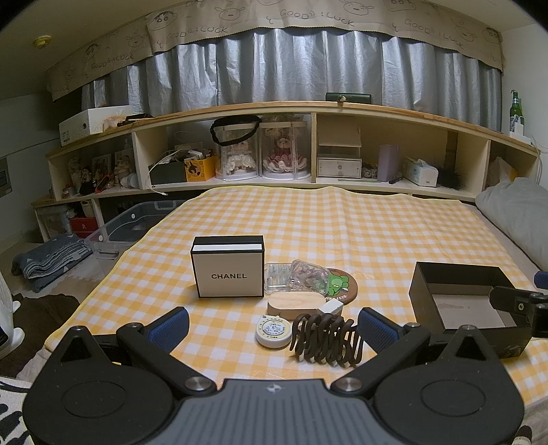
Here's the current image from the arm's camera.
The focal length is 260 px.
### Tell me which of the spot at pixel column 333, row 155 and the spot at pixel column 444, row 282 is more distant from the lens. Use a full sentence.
Of the spot at pixel column 333, row 155 and the spot at pixel column 444, row 282, the one sitting further away is the spot at pixel column 333, row 155.

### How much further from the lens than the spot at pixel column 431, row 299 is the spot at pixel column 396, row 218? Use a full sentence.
The difference in camera distance, the spot at pixel column 396, row 218 minus the spot at pixel column 431, row 299, is 36.6 centimetres.

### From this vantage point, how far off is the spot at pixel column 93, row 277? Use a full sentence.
The distance between the camera and the spot at pixel column 93, row 277 comes out to 86.1 centimetres.

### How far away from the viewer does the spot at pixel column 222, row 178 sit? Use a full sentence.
Seen from the camera, the spot at pixel column 222, row 178 lies at a depth of 95.5 centimetres.

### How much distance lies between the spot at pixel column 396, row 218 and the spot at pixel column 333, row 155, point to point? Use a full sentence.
The distance from the spot at pixel column 396, row 218 to the spot at pixel column 333, row 155 is 39.6 centimetres.

